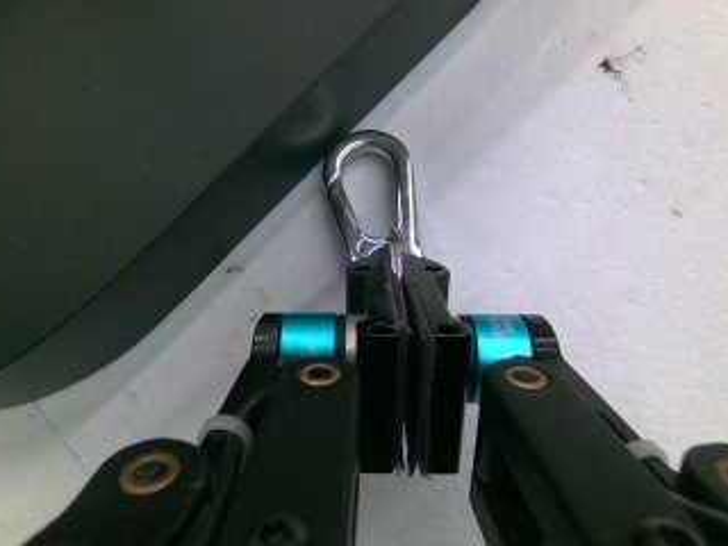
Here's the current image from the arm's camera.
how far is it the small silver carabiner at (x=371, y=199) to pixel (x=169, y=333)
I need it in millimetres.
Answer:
approx. 63 millimetres
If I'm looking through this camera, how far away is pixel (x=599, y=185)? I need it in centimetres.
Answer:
approx. 12.7 centimetres
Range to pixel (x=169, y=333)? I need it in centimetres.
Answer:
approx. 12.5 centimetres
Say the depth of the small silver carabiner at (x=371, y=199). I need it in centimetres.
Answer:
approx. 13.0 centimetres
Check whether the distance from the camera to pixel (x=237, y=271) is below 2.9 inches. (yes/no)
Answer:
no
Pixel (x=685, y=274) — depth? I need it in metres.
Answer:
approx. 0.120 metres
